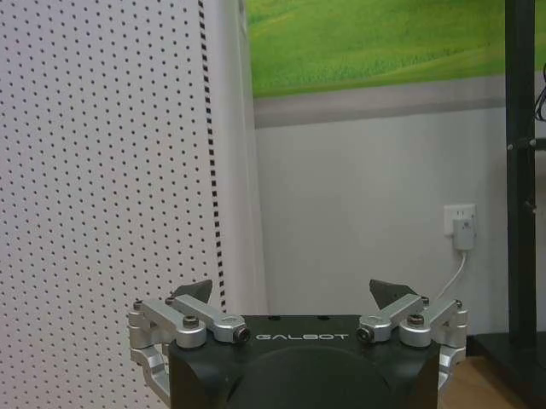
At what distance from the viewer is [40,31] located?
0.430 meters

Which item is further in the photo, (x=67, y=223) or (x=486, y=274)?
(x=486, y=274)

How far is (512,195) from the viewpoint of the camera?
795 mm

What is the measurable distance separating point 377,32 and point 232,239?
75.2cm

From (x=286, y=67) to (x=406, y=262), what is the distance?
64.0cm

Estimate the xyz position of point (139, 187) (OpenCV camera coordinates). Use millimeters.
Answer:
(-176, -28, 439)

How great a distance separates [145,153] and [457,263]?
880mm

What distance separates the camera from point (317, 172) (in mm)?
943

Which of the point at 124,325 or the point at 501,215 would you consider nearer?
the point at 124,325

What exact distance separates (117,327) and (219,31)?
41.7 centimetres

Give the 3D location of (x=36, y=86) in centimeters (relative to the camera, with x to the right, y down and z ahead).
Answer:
(-31.2, -16.1, 43.8)

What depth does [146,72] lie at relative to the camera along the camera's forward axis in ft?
1.391

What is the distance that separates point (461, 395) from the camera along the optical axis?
2.592ft

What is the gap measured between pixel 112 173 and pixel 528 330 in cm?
96.9

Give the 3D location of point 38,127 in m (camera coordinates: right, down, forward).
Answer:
(-0.312, -0.108, 0.443)

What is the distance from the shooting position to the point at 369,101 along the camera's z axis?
91.3 cm

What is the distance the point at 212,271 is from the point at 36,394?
32.2 cm

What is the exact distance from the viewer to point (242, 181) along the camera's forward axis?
0.464 meters

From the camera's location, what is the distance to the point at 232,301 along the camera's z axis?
0.458 metres

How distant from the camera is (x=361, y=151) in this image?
0.929 meters

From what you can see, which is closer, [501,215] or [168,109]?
[168,109]
